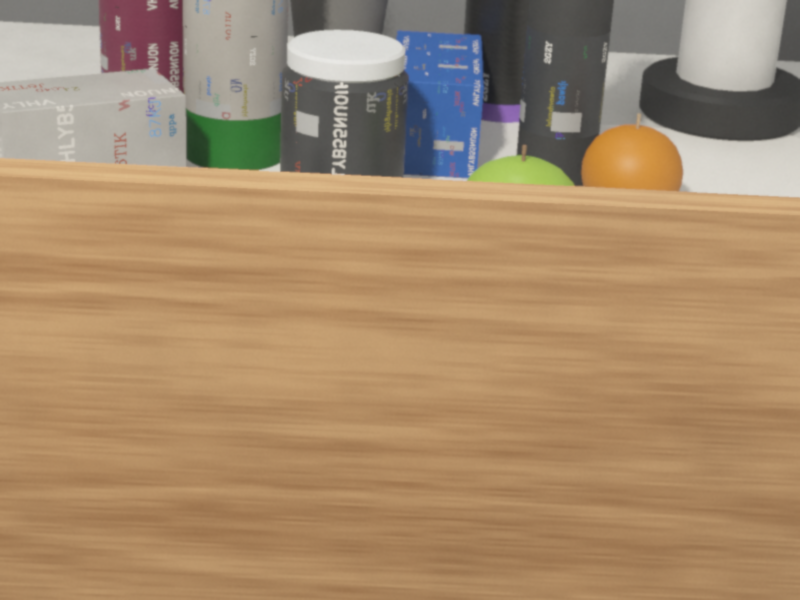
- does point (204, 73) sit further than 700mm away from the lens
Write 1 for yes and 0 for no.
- 1
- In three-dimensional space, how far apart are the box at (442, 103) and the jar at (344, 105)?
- 142mm
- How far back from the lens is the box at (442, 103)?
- 1127mm
